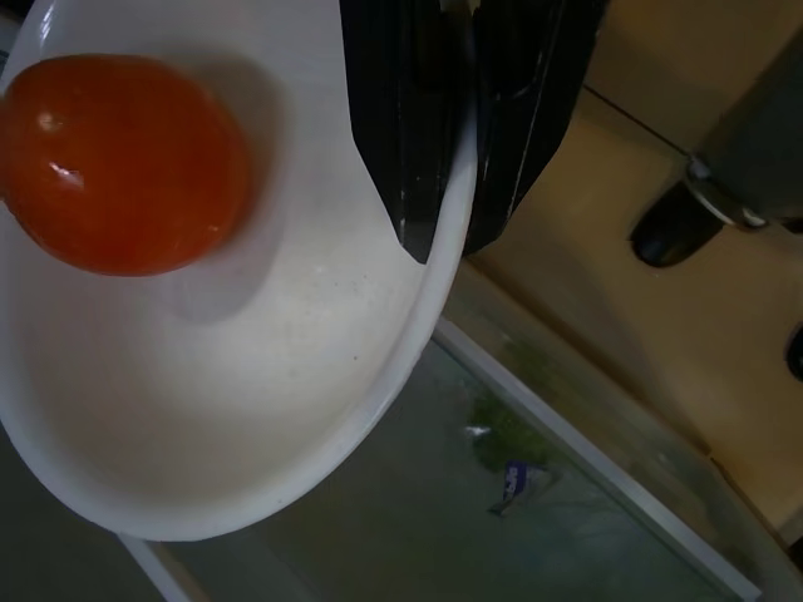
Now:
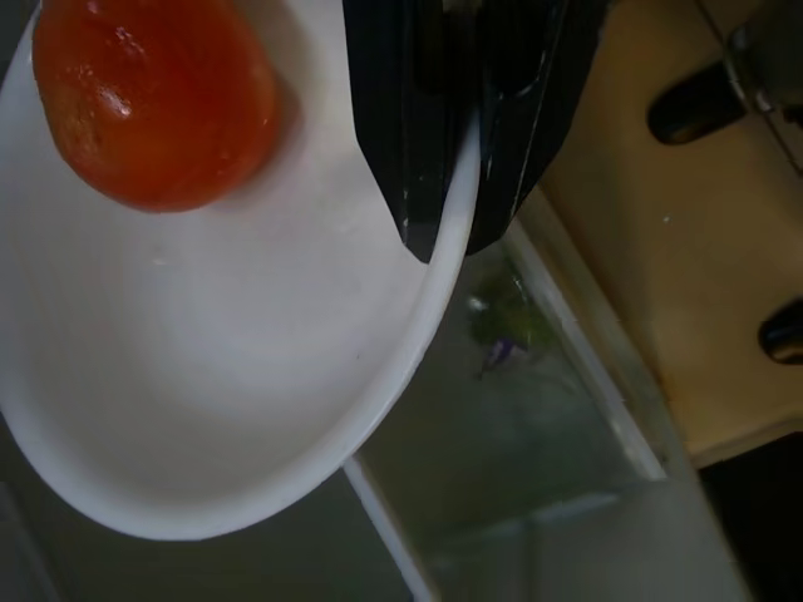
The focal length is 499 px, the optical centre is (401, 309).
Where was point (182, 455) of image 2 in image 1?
out of view
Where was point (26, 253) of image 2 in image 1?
out of view
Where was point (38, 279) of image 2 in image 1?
out of view
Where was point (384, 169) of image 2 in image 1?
on the gripper
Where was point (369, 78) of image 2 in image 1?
on the gripper
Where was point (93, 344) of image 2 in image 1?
out of view
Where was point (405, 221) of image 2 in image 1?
on the gripper
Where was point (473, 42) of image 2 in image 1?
on the gripper
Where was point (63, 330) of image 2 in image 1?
out of view
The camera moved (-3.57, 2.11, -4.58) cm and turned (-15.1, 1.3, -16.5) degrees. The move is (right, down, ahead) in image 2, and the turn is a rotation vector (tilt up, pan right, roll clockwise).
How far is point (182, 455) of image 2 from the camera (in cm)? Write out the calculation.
In image 1: out of view, so can't triangulate
Estimated depth ~ 12.3 cm
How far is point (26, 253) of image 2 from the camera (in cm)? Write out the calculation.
In image 1: out of view, so can't triangulate
Estimated depth ~ 15.0 cm
